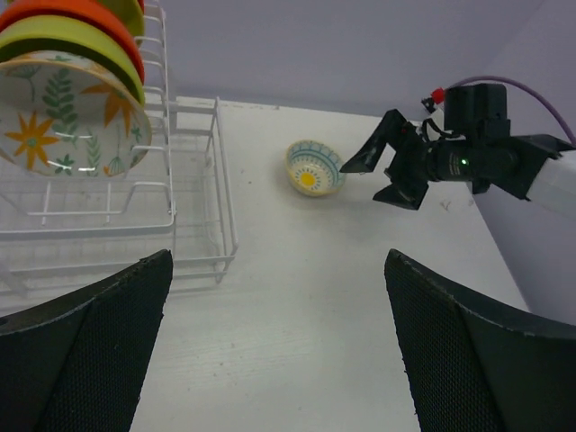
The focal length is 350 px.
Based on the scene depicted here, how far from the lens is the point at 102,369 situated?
3.81 inches

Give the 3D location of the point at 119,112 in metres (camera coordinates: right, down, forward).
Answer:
(-0.155, -0.095, 0.309)

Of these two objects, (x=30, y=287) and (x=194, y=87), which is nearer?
(x=30, y=287)

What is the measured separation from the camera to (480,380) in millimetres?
78

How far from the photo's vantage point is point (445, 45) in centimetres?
75.2

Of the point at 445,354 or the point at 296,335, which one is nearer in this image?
the point at 445,354

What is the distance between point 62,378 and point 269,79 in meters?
0.733

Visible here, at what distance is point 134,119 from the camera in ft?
0.983

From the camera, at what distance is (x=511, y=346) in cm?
6.8

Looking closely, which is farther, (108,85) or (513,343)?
(108,85)

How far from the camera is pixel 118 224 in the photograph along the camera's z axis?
0.531 metres

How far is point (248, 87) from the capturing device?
744 millimetres

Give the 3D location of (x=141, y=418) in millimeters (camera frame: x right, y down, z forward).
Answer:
(-184, 242, 420)

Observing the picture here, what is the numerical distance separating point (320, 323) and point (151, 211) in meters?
0.321

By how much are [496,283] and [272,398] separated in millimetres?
519

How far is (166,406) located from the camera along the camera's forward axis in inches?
17.09

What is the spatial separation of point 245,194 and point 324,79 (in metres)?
0.334
